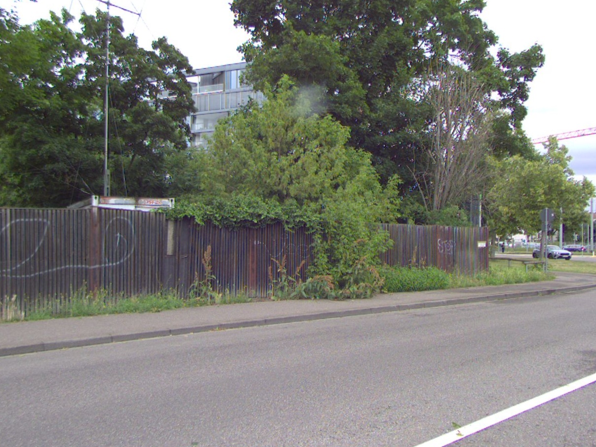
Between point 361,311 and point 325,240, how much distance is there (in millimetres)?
3518

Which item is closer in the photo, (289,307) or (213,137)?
(289,307)

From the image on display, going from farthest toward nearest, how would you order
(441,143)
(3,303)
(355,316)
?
(441,143) → (355,316) → (3,303)

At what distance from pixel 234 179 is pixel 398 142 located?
7938mm

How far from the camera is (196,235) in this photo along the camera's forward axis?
11132 millimetres

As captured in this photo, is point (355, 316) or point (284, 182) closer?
point (355, 316)

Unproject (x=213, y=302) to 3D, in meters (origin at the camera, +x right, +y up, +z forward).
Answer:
(-1.87, -1.68, 10.61)

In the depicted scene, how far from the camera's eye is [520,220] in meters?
41.7

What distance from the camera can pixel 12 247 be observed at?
8.60 meters

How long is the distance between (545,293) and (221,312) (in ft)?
34.3

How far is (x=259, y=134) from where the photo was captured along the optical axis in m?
18.0

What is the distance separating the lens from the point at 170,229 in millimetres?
10703

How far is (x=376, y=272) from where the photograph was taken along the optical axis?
14.0m

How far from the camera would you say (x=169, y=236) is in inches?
421

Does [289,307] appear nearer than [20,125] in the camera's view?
Yes

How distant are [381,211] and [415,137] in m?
4.18

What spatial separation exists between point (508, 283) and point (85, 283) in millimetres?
13853

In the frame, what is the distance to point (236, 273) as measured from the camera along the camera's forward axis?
11.9 meters

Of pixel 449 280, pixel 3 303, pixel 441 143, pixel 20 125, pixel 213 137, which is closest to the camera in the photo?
pixel 3 303

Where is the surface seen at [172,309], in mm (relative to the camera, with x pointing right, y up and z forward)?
(-2506, -1664, 9519)

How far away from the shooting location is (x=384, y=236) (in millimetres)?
13775

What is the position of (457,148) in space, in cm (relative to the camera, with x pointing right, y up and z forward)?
(691, 312, 2199)

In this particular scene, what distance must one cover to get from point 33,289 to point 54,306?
50 cm
